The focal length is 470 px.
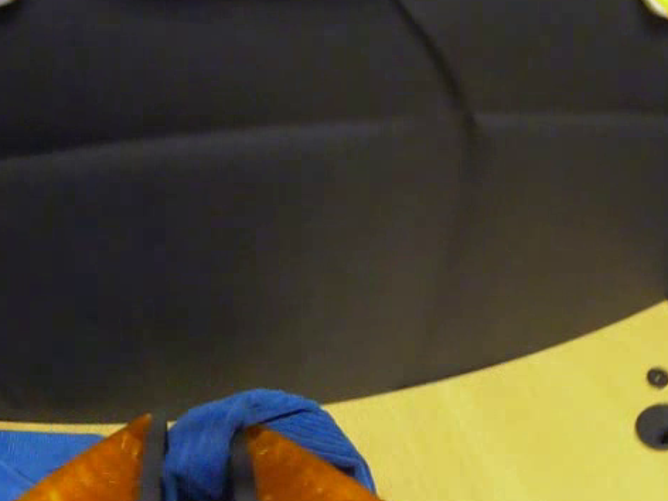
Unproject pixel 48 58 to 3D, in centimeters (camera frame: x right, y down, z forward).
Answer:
(-12.3, -10.1, 15.8)

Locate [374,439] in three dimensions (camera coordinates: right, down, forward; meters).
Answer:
(0.038, 0.151, 0.302)

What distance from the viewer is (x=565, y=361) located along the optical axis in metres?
0.359

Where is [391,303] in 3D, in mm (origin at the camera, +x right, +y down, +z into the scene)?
(37, 38, 285)

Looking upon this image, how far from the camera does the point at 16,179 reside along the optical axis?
0.183m

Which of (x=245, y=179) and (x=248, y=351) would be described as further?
(x=248, y=351)

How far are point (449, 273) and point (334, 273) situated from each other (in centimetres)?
7.7

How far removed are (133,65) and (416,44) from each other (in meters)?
0.136

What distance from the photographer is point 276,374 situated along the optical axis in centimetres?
29.8

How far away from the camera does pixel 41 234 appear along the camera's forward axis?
20.3 centimetres

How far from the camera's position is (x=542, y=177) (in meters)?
0.262

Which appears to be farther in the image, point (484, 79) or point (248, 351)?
point (248, 351)

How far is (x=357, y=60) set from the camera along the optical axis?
197 millimetres

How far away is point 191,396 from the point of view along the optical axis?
295mm

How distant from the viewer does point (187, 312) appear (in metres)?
0.253

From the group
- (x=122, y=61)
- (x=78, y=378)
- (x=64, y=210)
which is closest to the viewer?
(x=122, y=61)

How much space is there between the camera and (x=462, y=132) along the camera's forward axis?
23.1 centimetres

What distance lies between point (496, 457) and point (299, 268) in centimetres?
20.8

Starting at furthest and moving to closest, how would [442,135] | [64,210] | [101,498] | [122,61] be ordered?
[442,135]
[64,210]
[122,61]
[101,498]

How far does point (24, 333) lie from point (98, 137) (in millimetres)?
159

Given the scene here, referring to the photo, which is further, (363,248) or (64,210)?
(363,248)

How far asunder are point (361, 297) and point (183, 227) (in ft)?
0.387

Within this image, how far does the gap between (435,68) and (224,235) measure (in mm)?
147
